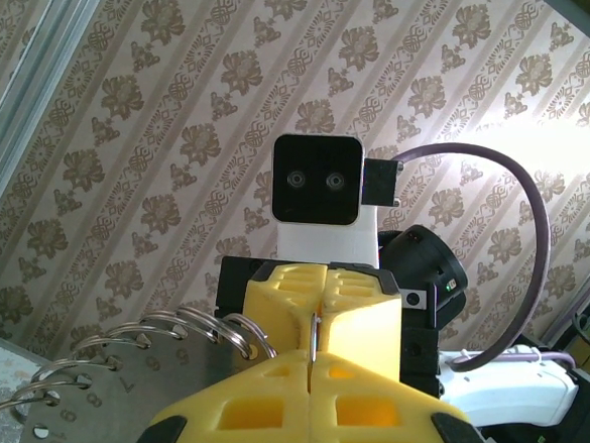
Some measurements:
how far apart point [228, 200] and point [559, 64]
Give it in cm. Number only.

61.6

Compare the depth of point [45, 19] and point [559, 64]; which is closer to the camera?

point [45, 19]

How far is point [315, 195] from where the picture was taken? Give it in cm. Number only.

18.6

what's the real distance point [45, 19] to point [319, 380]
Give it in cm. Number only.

69.7

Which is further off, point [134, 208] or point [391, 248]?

point [134, 208]

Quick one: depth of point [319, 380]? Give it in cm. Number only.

7.5

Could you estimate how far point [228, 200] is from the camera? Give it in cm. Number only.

67.1

